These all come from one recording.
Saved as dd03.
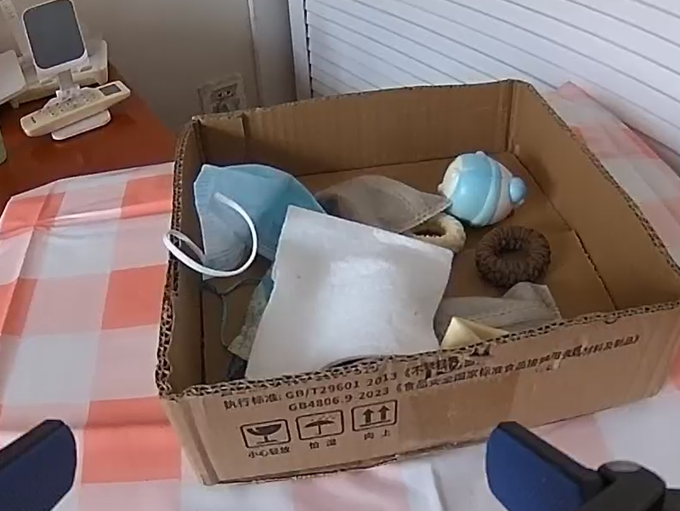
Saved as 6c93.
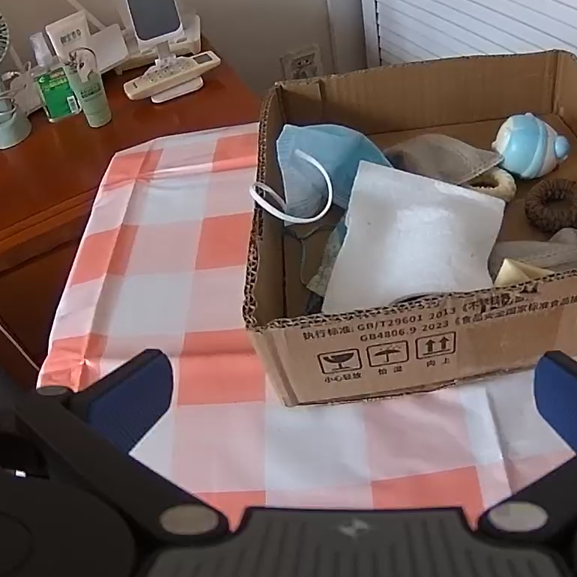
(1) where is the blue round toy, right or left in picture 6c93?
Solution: Right
